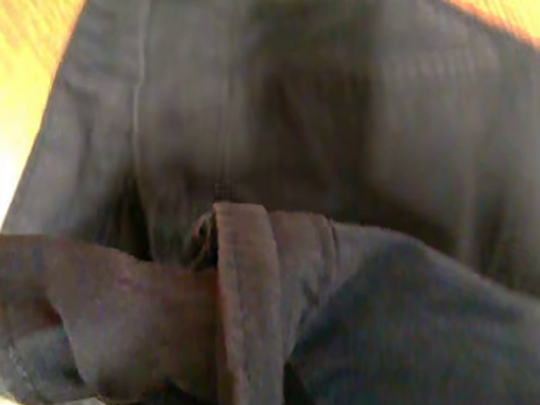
The z-distance from the camera to the point at (533, 220) is 0.282 m.
The point at (62, 9) is at a depth of 0.193 m.
Judging by eye, the point at (221, 65) is 0.220 m from the camera.
The z-distance from the camera to the point at (252, 173) is 0.226 m.
Between the point at (420, 33) and the point at (183, 30), the object deeper in the scene is the point at (420, 33).
Measured point to point, the point at (183, 30) and the point at (221, 65) are 0.023 m apart.
Judging by eye, the point at (359, 80) is 0.242 m from the camera.
As the crow flies, the point at (359, 80) to the point at (252, 173) is 0.073 m.
